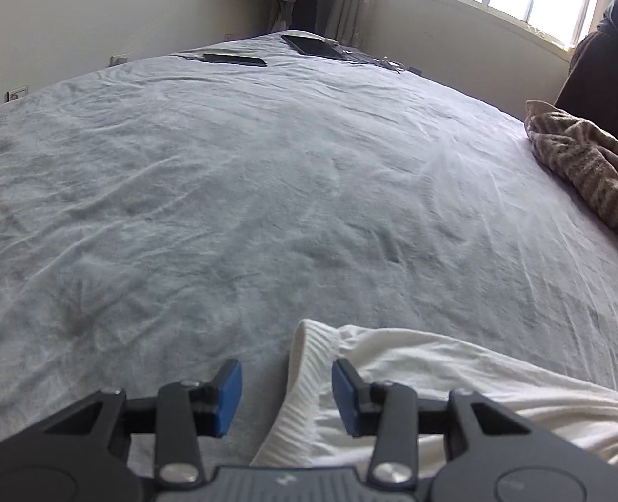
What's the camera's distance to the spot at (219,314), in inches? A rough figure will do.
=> Roughly 9 in.
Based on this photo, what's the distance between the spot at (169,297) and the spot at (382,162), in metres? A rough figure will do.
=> 0.35 m
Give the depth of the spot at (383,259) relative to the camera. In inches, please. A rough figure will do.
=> Close to 12 in.
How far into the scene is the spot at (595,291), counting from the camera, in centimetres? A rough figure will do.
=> About 37 cm.
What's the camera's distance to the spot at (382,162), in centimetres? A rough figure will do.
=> Estimated at 48 cm.
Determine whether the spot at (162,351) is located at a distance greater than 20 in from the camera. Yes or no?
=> No
